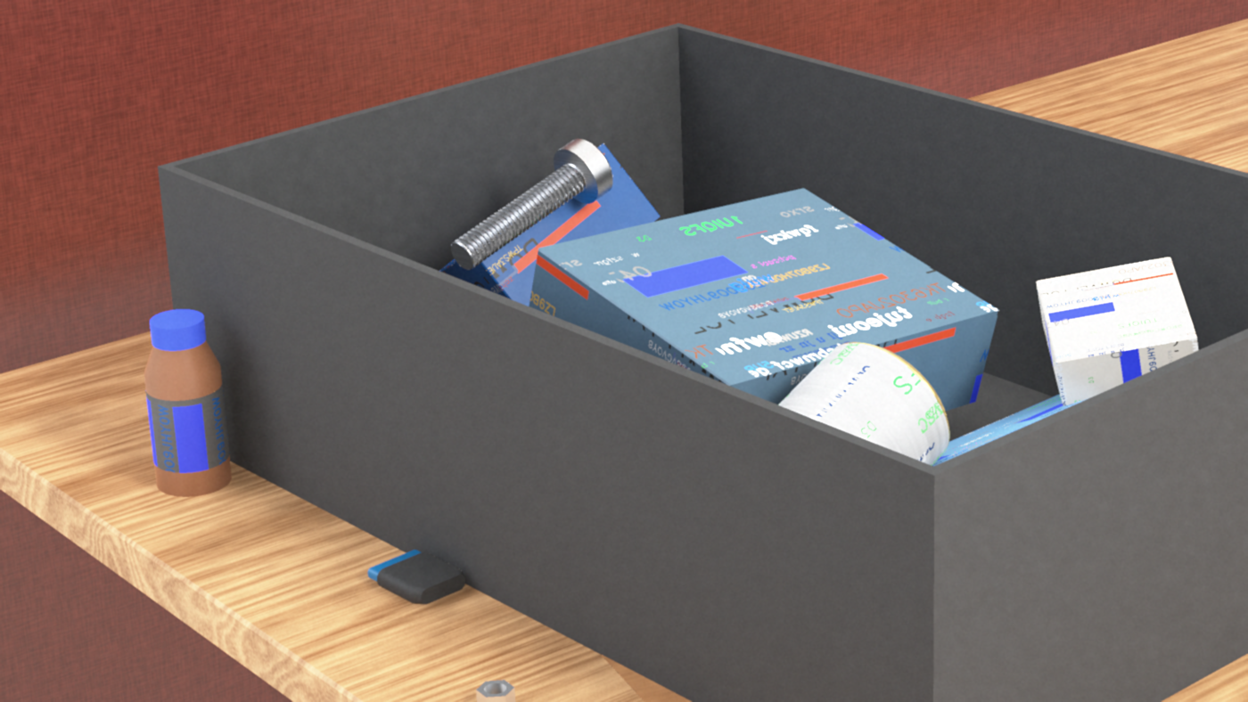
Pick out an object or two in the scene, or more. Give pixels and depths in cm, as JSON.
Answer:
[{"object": "bottle", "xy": [185, 407], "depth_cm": 153.0}, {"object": "box", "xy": [767, 296], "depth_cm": 141.9}]

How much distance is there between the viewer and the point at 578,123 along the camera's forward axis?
1.757 m

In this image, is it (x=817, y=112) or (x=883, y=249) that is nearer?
(x=883, y=249)

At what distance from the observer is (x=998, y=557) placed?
1182 millimetres

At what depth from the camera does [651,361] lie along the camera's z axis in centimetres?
126.4

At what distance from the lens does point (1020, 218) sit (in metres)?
1.607

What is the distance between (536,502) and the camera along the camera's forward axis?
136.6cm

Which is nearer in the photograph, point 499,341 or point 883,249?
point 499,341

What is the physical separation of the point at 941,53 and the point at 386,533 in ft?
3.189

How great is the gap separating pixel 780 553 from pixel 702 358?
0.151 m

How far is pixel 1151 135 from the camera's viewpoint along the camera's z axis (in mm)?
2087

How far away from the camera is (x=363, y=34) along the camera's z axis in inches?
76.52

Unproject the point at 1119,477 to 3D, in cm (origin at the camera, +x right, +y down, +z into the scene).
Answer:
(22.1, 5.7, 122.5)

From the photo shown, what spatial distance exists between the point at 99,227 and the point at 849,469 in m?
0.828

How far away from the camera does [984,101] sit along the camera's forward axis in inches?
86.06

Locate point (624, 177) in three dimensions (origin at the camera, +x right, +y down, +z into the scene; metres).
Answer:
(0.000, -0.107, 1.689)

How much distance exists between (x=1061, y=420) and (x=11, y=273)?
880 millimetres

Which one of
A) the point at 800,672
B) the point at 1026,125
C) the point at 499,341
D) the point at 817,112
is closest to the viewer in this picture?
the point at 800,672
